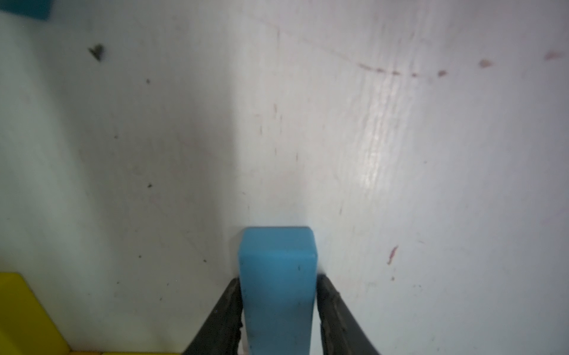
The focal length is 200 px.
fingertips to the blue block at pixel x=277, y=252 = 3 cm
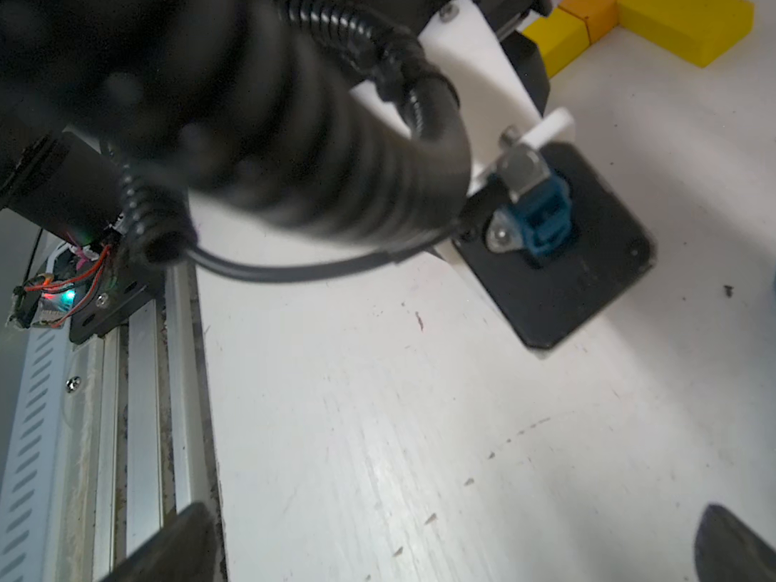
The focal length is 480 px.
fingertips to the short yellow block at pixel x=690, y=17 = 24 cm
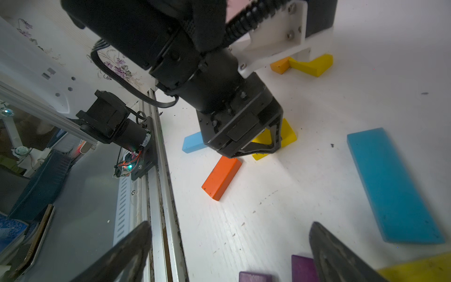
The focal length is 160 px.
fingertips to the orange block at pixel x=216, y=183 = 12 cm
